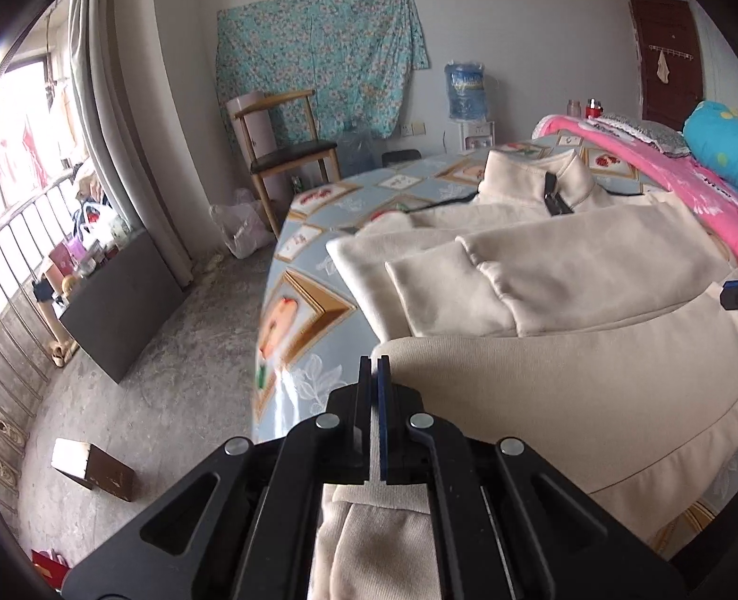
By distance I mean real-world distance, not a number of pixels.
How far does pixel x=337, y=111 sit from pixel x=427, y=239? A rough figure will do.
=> 1.77m
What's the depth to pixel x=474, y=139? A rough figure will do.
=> 1.57m
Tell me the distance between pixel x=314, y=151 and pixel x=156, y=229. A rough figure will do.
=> 0.84m
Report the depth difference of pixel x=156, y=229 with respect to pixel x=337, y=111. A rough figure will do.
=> -0.51m
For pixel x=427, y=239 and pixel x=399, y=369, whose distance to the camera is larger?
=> Pixel x=427, y=239
